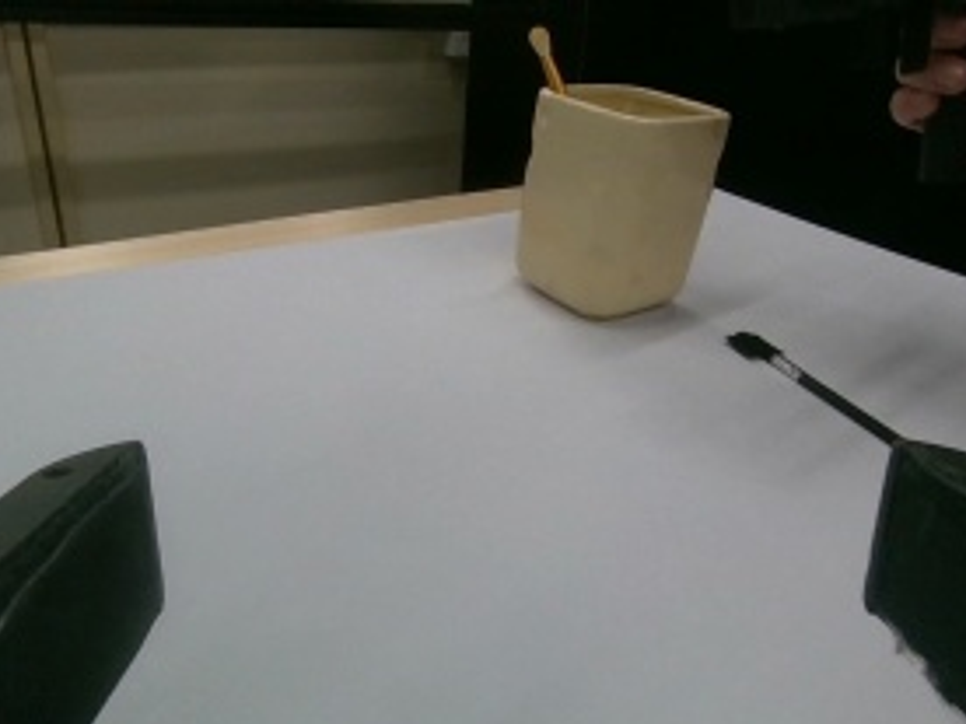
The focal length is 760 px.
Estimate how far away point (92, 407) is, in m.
0.31
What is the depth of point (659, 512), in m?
0.29
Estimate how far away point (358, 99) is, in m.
1.66
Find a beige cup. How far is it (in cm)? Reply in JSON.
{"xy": [628, 141], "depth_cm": 36.9}
